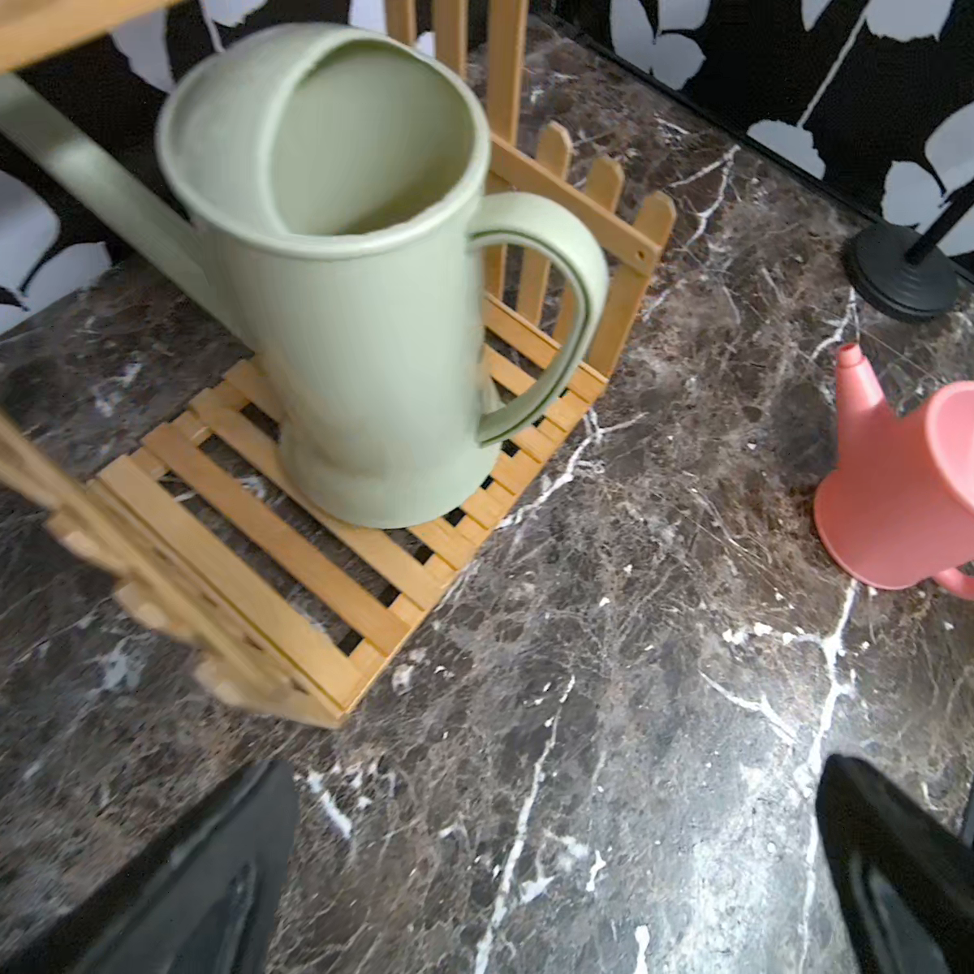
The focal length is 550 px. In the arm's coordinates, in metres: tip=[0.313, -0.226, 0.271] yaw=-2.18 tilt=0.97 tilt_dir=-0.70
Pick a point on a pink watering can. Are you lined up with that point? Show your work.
Pink watering can: at (953, 481)
Where the gripper would land if lowered straight down: (499, 785)
Error right in the image ≈ 0.244 m
Error up in the image ≈ 0.140 m
Image right, in the arm's axes = (cos(yaw), sin(yaw)) = (cos(-2.18), sin(-2.18)) = (-0.572, -0.820)
Image up, in the arm's axes = (-sin(yaw), cos(yaw)) = (0.820, -0.572)
Move = error right × image right + error up × image up = 0.244 × (-0.572, -0.820) + 0.140 × (0.820, -0.572) = (-0.025, -0.280) m
Target = tip + move = (0.313, -0.226) + (-0.025, -0.280) = (0.288, -0.506) m
Distance to move = √((-0.025)² + (-0.280)²) = 0.281 m
Lined up (within 0.02 m)? 0.281 ≥ 0.02, so no
